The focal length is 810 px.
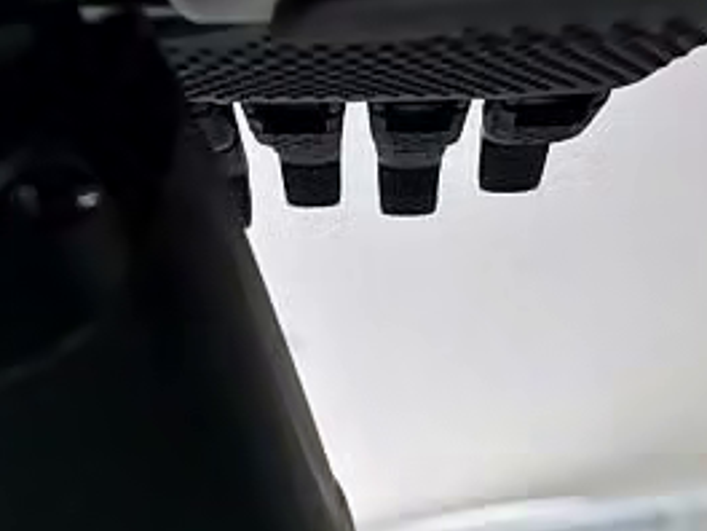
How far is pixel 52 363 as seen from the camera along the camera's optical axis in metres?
0.06

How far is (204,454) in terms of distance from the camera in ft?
0.21

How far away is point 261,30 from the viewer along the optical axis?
6.5cm

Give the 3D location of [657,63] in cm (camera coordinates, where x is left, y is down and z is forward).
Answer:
(-2.8, -1.8, 7.7)

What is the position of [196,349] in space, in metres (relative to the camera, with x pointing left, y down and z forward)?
(0.012, 0.007, 0.063)

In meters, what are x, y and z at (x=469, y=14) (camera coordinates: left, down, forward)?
(-0.009, -0.018, 0.062)

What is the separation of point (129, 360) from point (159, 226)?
0.01 meters

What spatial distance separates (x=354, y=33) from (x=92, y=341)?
31mm

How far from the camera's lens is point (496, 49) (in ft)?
0.24

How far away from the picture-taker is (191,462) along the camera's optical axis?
6.4 cm

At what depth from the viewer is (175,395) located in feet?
0.20

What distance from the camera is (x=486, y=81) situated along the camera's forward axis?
0.08m

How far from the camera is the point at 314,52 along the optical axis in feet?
0.23

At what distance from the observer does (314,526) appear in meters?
0.07
